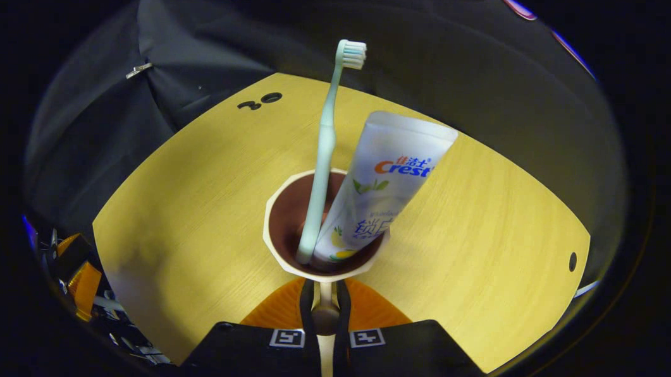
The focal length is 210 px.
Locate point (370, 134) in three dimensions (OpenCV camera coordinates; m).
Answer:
(0.012, -0.020, 0.062)

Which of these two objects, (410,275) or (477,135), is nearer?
(410,275)

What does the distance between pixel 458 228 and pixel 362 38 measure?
38.8 cm

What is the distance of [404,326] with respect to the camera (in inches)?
2.49

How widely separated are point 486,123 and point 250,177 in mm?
438

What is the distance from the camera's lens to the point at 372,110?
39.9 cm

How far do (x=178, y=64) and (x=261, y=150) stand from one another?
24.47 inches

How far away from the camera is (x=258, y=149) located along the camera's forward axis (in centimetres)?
34.8

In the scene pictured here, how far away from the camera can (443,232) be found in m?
0.245

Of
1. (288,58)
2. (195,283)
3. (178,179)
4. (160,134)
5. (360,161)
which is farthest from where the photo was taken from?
(160,134)

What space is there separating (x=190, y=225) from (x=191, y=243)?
3.7 centimetres

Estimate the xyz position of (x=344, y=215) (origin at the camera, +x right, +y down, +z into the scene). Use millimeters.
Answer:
(4, 14, 92)

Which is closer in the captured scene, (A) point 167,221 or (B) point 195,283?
(B) point 195,283

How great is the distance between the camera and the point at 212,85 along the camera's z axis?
57.3cm

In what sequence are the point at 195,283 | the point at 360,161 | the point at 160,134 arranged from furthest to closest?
the point at 160,134 > the point at 195,283 > the point at 360,161

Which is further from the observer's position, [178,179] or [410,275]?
[178,179]

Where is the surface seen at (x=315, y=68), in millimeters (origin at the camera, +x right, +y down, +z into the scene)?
(-45, -346, 432)

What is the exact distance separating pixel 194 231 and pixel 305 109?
1.157 ft

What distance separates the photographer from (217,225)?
261 mm

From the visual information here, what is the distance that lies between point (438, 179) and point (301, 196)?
24.3 centimetres

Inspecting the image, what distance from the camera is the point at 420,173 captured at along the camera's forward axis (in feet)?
0.229

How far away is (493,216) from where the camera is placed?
24.8 centimetres

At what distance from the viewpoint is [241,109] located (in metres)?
0.441
